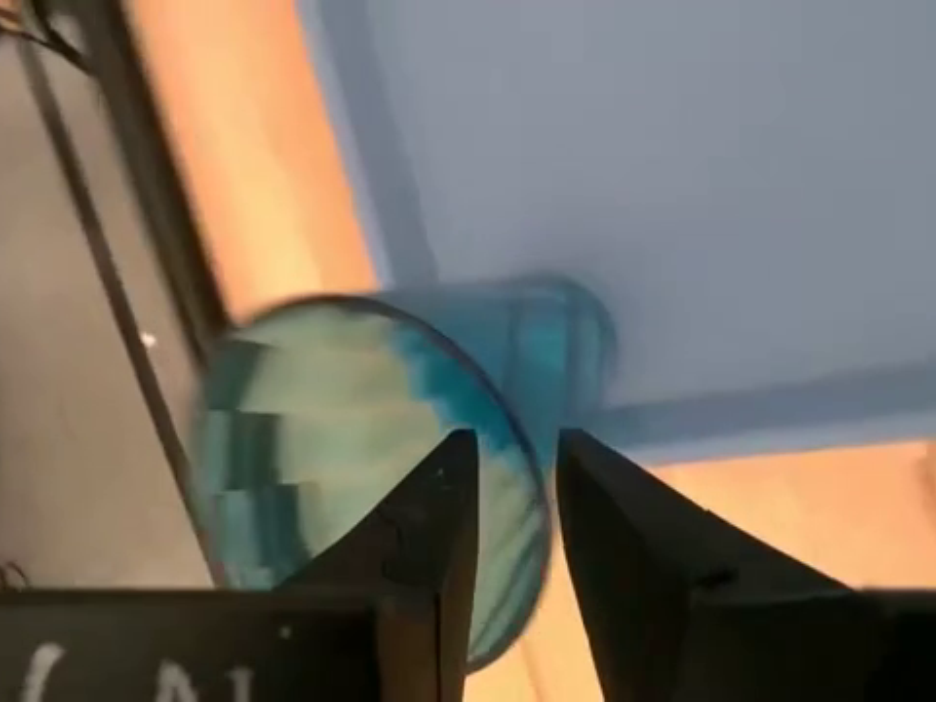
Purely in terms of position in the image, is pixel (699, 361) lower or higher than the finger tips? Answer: Pixel (699, 361) is higher in the image.
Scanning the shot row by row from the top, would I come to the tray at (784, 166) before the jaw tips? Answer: Yes.
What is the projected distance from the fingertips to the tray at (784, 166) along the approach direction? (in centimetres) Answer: Around 12.6 centimetres to go.
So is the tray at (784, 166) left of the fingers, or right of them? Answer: Right, no doubt.
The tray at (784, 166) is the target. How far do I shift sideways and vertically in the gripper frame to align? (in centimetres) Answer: Move the gripper 9.8 centimetres to the right and 4.3 centimetres up.
